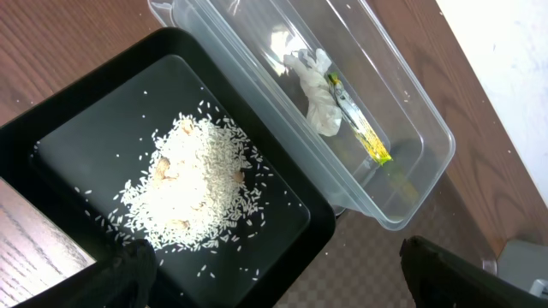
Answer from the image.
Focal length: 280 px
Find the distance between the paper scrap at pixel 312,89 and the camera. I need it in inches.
12.4
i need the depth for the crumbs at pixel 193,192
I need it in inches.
11.3
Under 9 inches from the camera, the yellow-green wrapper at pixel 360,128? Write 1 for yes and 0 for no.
0
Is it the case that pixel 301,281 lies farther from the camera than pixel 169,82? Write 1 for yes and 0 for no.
1
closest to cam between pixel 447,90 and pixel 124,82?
pixel 124,82
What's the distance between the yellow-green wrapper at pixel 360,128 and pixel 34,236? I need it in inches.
13.2
